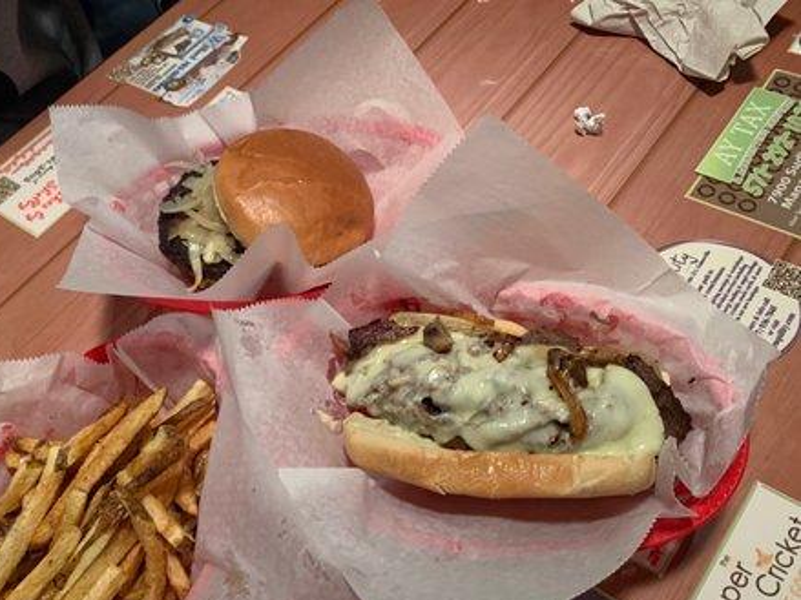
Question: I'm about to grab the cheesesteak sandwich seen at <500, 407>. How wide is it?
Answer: ~84 mm

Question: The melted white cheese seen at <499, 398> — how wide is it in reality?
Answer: ~51 mm

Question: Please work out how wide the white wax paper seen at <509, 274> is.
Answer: ~227 mm

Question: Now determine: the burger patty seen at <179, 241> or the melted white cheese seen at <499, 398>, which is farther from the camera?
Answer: the burger patty

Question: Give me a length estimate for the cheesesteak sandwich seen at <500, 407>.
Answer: ~173 mm

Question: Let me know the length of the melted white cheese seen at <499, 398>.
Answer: ~159 mm

